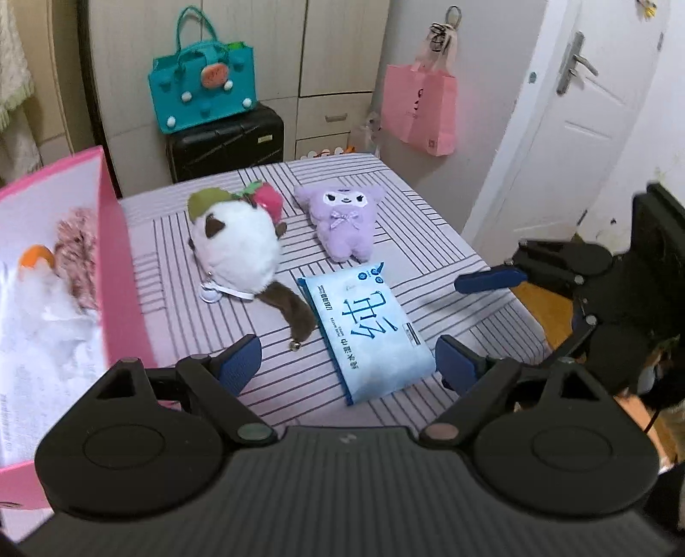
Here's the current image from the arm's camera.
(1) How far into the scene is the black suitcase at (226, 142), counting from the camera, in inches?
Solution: 30.8 inches
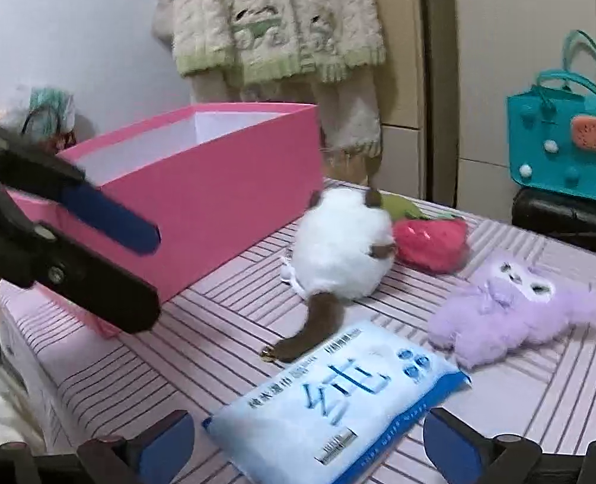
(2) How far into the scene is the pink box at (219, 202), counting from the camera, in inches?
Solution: 14.0 inches
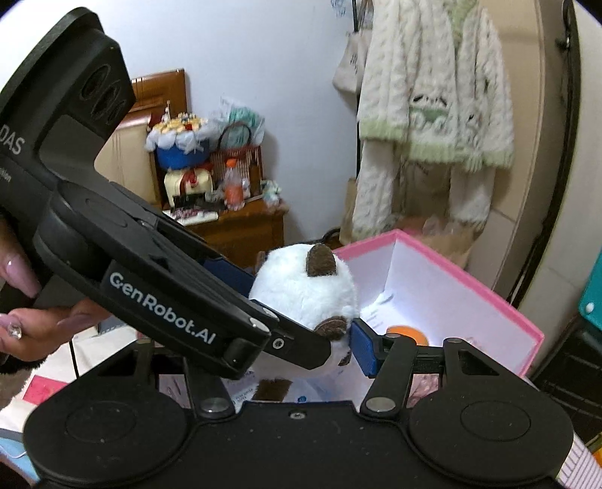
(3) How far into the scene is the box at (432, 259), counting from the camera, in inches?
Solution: 10.3 inches
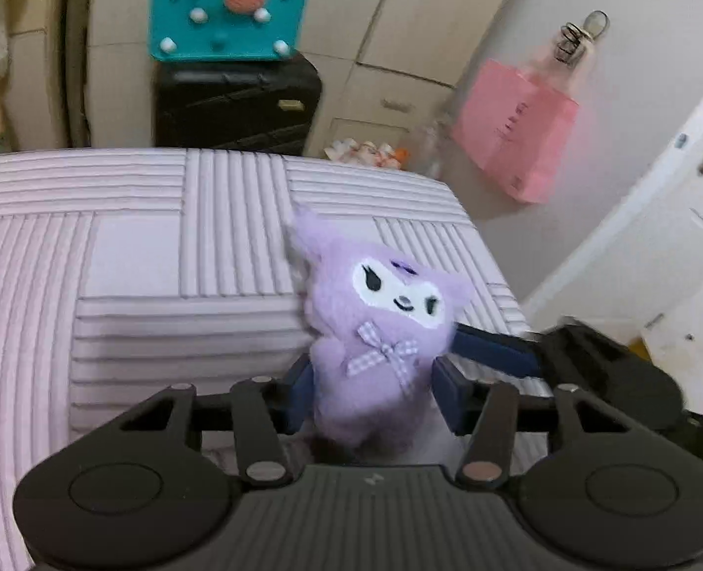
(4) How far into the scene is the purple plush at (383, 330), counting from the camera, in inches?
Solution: 5.7 inches
